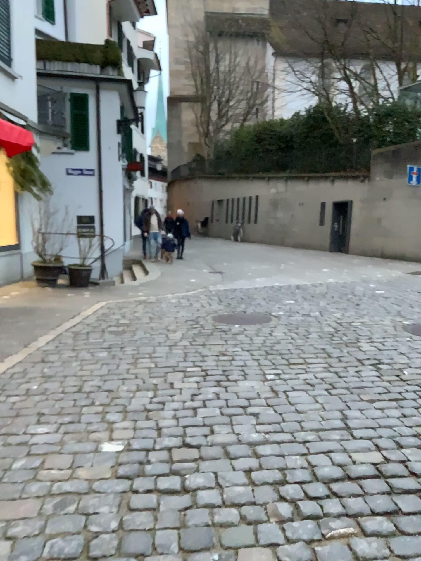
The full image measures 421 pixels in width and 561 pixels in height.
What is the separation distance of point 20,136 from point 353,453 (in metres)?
3.10

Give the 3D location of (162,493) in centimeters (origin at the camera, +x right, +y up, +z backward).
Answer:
(-22, -101, -217)

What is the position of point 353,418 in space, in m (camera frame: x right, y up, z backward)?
(0.89, -0.90, -2.92)

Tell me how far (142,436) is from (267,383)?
3.88 ft

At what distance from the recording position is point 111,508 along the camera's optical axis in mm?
2062

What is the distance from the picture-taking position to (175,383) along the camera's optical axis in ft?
11.7

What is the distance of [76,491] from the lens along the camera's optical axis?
7.16 feet

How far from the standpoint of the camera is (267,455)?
8.16 feet

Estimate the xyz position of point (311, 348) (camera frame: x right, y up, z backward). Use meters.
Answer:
(0.97, -0.70, -4.47)

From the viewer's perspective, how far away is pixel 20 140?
3.47m

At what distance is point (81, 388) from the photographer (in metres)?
3.46

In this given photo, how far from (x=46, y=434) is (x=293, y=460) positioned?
1.42 metres

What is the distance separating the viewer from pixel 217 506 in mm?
2074

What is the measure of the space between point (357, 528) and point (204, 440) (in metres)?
0.98

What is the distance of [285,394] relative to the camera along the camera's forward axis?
334 centimetres

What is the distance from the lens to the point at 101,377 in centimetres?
370

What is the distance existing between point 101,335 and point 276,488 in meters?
3.10
